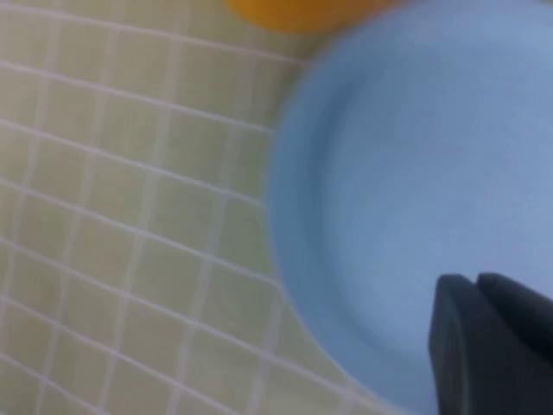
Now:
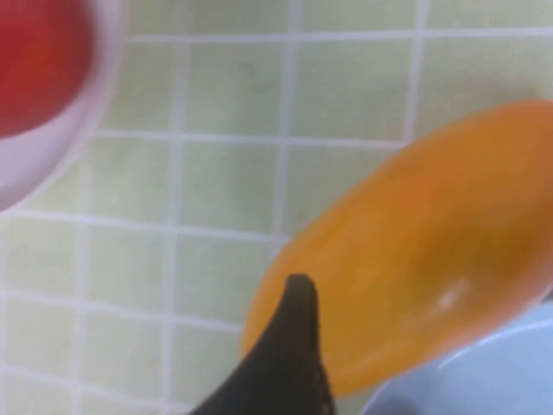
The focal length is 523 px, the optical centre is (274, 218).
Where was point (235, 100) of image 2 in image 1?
out of view
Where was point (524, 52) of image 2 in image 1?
out of view
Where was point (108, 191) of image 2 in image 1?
out of view
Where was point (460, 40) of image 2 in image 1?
out of view
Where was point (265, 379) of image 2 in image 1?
on the gripper
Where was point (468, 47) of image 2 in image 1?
out of view
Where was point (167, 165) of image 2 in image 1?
out of view
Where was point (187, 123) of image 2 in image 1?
out of view
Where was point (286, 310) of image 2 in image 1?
on the gripper
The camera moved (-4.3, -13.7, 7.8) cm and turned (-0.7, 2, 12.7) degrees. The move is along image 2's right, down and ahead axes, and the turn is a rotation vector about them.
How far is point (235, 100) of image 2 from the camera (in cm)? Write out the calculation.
In image 1: out of view, so can't triangulate
Estimated depth ~ 22.9 cm
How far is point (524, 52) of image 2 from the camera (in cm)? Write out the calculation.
In image 1: out of view, so can't triangulate
Estimated depth ~ 18.6 cm
